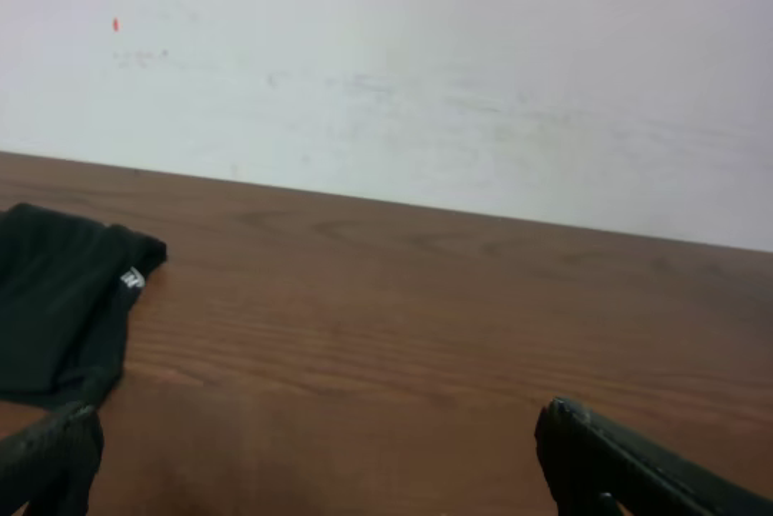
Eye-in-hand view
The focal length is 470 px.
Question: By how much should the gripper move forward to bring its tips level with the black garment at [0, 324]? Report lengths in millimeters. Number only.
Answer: 180

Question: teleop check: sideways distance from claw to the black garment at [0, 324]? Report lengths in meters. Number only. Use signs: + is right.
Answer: -0.209

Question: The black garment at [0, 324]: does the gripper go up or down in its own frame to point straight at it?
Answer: down

